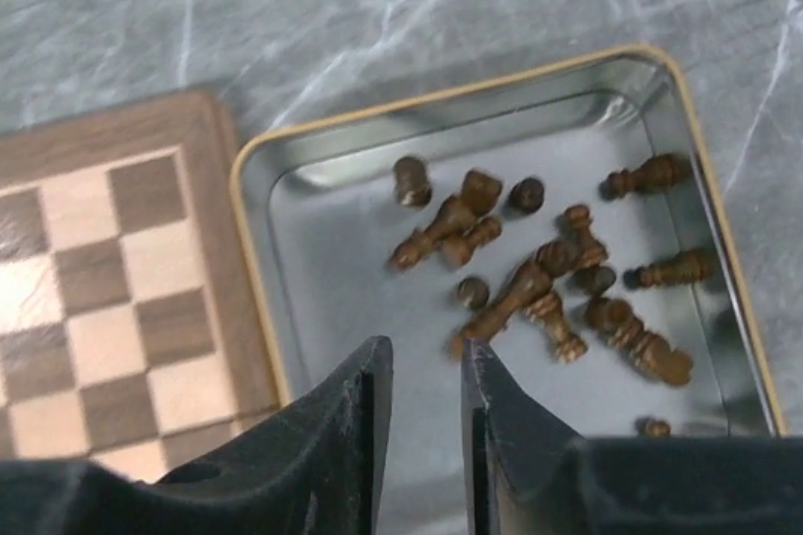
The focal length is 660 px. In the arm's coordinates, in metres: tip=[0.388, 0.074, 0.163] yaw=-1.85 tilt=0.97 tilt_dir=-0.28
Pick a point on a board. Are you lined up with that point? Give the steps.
Board: at (32, 329)
Spot straight below the gripper: (440, 347)
Gap right in the picture ≈ -0.175 m
Gap up in the picture ≈ 0.009 m
Picture right, in the arm's axes = (cos(yaw), sin(yaw)) = (cos(-1.85), sin(-1.85)) = (-0.276, -0.961)
Picture up, in the arm's axes = (-sin(yaw), cos(yaw)) = (0.961, -0.276)
Move = gap right * picture right + gap up * picture up = -0.175 * (-0.276, -0.961) + 0.009 * (0.961, -0.276) = (0.057, 0.166) m
New position = tip + move = (0.388, 0.074) + (0.057, 0.166) = (0.445, 0.240) m
Distance to move = sqrt(0.057^2 + 0.166^2) = 0.176 m
Lined up (within 0.02 m)? 0.176 >= 0.02, so no
